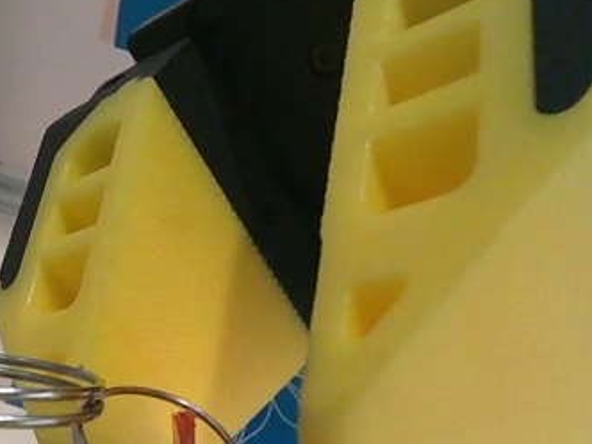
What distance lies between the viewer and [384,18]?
0.079 meters

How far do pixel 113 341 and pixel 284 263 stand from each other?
50 millimetres

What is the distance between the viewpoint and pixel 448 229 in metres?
0.059

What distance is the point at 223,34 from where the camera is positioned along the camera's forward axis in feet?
0.407

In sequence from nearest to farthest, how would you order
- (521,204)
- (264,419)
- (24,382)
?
(521,204) < (24,382) < (264,419)

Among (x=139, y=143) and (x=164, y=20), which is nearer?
(x=139, y=143)

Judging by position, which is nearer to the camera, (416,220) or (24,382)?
(416,220)

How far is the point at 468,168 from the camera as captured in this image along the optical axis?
0.219ft

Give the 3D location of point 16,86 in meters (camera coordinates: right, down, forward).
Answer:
(-0.305, -0.149, 0.751)

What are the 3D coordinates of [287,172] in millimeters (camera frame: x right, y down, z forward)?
(-2, -9, 133)

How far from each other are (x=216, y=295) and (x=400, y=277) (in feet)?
0.177

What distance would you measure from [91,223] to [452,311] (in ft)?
0.198

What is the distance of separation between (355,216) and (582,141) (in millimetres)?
19

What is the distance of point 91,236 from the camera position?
9.2 cm

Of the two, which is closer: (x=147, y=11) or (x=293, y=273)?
(x=293, y=273)

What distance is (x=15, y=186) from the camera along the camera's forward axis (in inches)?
32.93

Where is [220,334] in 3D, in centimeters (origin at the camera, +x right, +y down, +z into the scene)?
(-1.2, 1.7, 10.6)

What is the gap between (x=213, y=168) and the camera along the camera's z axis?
11.7cm

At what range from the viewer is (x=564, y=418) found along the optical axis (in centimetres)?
6.4

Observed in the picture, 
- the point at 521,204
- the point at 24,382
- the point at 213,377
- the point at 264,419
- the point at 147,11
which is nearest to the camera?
the point at 521,204

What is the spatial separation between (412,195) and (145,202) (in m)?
0.043

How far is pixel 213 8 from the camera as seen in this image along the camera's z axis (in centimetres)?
12.2
